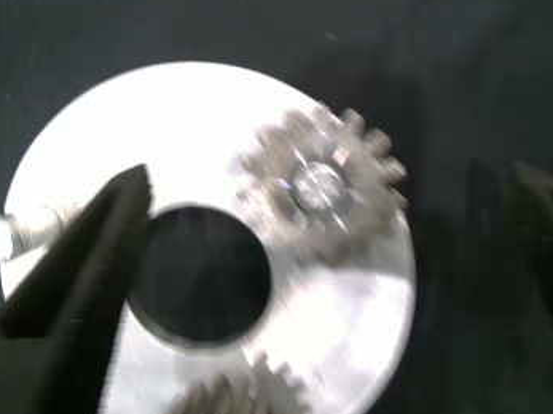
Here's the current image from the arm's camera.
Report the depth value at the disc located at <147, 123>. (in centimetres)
16.1 cm.
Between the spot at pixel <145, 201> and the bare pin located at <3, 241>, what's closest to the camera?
The spot at pixel <145, 201>.
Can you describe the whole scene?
A bright silver disc with a big hole in it lies on a dark surface. A toothed gear sits on its upper right part, another is partly visible at the bottom edge, and a metal pin stands at the left. Dark, blurry gripper fingers come in from the left and right sides.
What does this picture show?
It shows a shiny metal disc with a large round hole, with toothed gears and a metal pin on it, seen between dark gripper fingers.
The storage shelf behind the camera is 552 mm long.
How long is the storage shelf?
552 mm
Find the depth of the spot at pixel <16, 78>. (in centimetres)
17.1 cm.
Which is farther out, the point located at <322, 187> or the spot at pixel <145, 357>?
The spot at pixel <145, 357>.
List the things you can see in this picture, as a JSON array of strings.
["metal disc with a round hole", "toothed gear on the disc", "partly visible toothed gear", "metal pin", "dark gripper fingers", "dark surface"]
